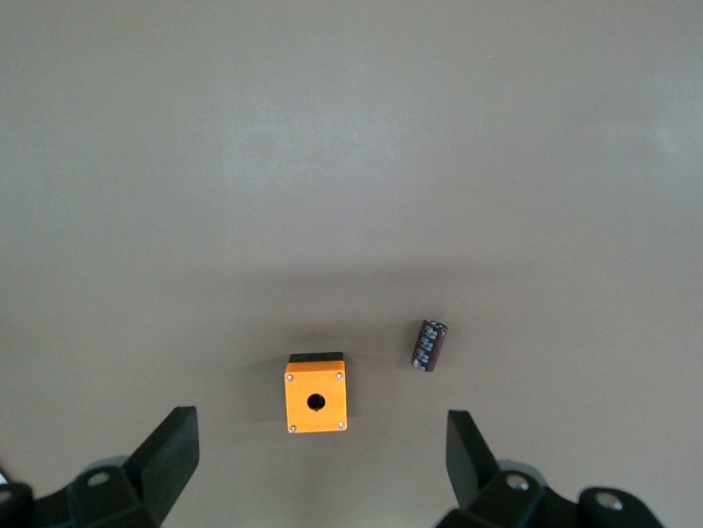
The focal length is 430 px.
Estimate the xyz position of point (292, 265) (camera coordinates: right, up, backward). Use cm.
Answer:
(-7.9, 0.0, -54.5)

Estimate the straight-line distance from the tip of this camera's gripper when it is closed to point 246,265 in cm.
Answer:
40.2

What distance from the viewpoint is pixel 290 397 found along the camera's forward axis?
1.678ft

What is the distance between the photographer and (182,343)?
0.554 m

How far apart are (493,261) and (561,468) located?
33.0cm

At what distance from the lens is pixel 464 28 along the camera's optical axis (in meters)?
0.508

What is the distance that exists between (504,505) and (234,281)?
0.486m

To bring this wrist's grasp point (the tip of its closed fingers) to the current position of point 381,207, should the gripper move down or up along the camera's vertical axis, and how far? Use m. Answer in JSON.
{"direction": "up", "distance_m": 0.133}

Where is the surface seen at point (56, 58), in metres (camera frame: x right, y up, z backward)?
(-0.345, 0.240, -0.489)

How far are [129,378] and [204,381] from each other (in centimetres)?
9.9

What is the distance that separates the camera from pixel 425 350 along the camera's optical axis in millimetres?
552

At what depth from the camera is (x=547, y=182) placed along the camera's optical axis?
1.789ft

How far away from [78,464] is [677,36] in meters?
0.956

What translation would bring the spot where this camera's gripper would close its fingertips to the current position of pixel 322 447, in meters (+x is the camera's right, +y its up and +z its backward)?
(-0.034, -0.193, -0.426)

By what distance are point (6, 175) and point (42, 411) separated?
307 mm

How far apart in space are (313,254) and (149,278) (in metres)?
0.210

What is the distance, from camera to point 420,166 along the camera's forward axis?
533 mm

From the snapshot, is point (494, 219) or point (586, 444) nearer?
point (494, 219)

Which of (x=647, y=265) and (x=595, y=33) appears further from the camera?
(x=647, y=265)

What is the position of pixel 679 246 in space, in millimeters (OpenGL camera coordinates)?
(440, 25, -570)

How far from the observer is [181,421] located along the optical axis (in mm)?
136

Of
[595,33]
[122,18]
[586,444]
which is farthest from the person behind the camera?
[586,444]

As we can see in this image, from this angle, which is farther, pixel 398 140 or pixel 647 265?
pixel 647 265

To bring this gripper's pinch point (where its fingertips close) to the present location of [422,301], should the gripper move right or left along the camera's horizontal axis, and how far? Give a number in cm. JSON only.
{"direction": "right", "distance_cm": 10.1}

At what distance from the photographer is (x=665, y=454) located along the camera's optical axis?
2.041 feet

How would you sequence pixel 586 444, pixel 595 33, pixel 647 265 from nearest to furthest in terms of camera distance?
pixel 595 33 → pixel 647 265 → pixel 586 444

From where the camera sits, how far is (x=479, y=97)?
0.523 meters
